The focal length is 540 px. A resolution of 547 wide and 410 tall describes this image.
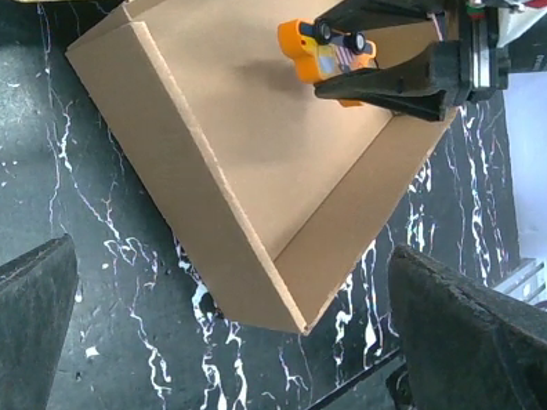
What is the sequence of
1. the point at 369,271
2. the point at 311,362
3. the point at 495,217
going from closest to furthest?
the point at 311,362 → the point at 369,271 → the point at 495,217

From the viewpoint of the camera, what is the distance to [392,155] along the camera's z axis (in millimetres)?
422

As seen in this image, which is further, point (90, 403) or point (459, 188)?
point (459, 188)

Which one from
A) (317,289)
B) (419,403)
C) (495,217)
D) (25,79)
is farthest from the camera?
(495,217)

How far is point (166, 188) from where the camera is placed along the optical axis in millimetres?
280

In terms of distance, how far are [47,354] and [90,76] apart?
6.63 inches

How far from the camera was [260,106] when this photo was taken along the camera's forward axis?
0.36 metres

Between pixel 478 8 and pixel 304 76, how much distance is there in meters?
0.12

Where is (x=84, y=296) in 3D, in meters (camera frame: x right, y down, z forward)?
(-0.094, 0.045, 0.265)

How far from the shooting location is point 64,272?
0.444 feet

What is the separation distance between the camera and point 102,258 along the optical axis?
10.76 inches

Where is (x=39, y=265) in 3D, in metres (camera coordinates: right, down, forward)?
(-0.053, 0.014, 0.119)

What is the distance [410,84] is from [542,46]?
0.06m

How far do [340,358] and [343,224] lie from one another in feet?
0.38

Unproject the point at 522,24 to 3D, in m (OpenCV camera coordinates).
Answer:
(0.105, -0.077, 0.233)

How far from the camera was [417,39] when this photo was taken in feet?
1.43

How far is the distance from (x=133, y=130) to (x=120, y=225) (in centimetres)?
5.2

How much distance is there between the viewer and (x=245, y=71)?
1.146 feet

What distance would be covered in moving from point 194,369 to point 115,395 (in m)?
0.05

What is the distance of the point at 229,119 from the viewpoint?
0.34 metres

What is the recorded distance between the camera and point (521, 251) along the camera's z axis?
2.391 ft

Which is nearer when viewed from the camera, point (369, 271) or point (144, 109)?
point (144, 109)

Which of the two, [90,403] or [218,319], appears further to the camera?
[218,319]
